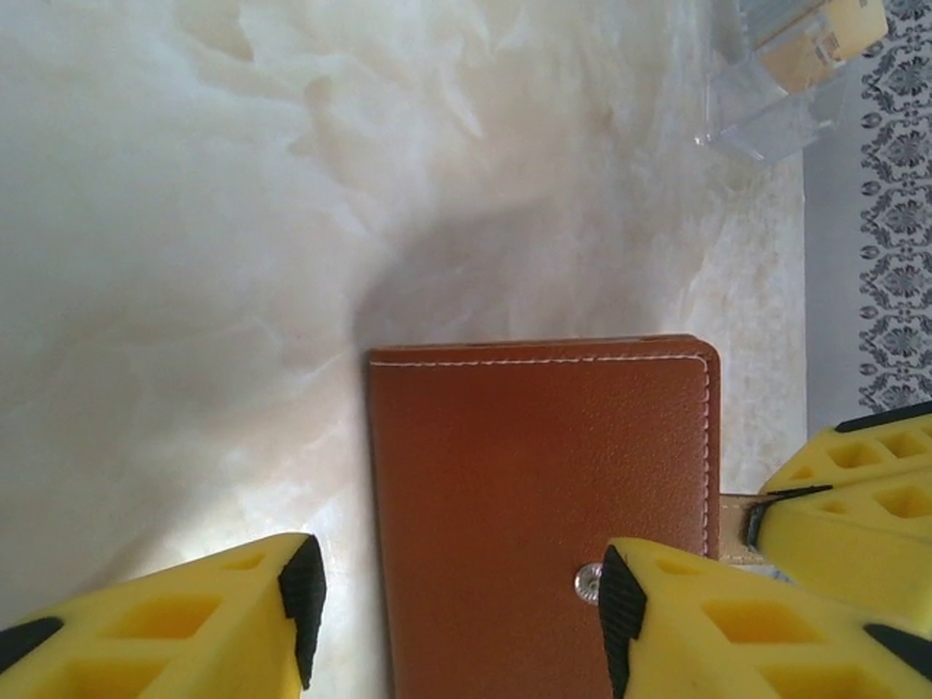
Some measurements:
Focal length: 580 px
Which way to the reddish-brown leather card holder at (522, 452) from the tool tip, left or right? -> Right
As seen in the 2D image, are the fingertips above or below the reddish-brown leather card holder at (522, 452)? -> Below
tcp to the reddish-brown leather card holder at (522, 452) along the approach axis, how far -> 3.2cm
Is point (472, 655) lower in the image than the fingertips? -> Yes
